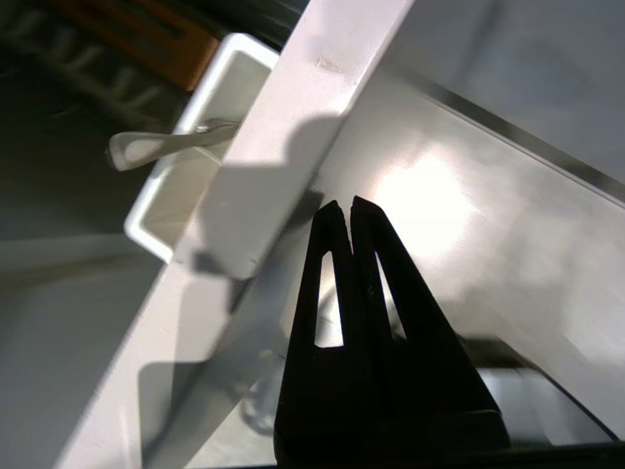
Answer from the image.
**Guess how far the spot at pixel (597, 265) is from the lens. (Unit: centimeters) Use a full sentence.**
From the lens, the spot at pixel (597, 265) is about 78.7 centimeters away.

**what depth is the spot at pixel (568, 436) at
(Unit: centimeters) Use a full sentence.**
The image puts the spot at pixel (568, 436) at a depth of 56.8 centimeters.

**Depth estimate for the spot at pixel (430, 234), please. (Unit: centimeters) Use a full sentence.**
The spot at pixel (430, 234) appears at a camera distance of 87.6 centimeters.

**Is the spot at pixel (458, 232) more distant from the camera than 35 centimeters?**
Yep.

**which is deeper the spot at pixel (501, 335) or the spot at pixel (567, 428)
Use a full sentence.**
Ranking the spot at pixel (501, 335) and the spot at pixel (567, 428) by depth, the farther comes out as the spot at pixel (501, 335).

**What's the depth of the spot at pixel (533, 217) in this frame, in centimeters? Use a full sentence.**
Relative to the camera, the spot at pixel (533, 217) sits at a depth of 82.0 centimeters.

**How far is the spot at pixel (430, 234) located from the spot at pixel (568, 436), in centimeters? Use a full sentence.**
The actual distance between the spot at pixel (430, 234) and the spot at pixel (568, 436) is close to 42.8 centimeters.

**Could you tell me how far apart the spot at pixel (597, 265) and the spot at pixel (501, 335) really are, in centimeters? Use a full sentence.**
The distance of the spot at pixel (597, 265) from the spot at pixel (501, 335) is about 22.2 centimeters.

